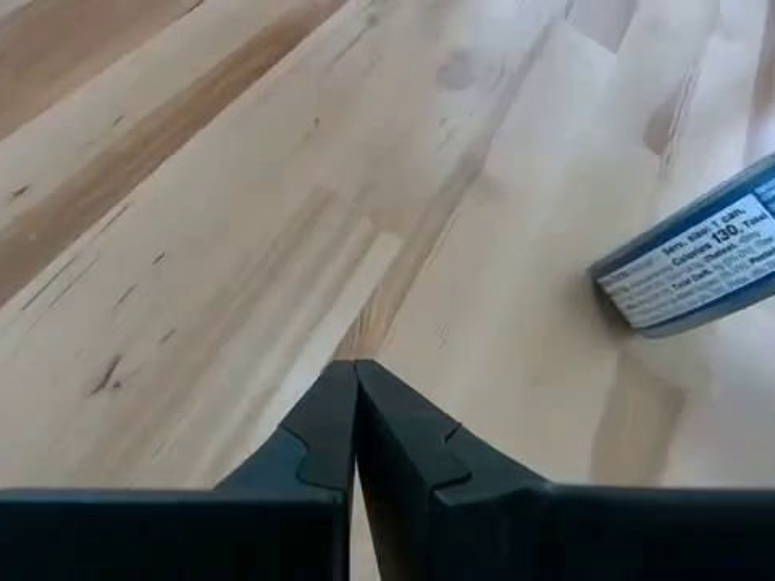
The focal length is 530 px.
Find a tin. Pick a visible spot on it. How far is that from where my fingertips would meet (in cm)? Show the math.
Where the fingertips would meet: pixel (358, 386), depth: about 11.0 cm
Tin: pixel (737, 242), depth: about 15.5 cm
Forward = object depth - fingertip depth = 15.5 - 11.0 = 4.5 cm
Right of the fingertips: about 11.8 cm
Down from the fingertips: about -3.5 cm
Straight-line distance = sqrt(forward^2 + right^2 + down^2) = sqrt(4.5^2 + 11.8^2 + (-3.5)^2) = 13.1 cm
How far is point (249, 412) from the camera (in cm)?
15.7
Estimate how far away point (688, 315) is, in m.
0.175
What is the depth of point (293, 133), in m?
0.210
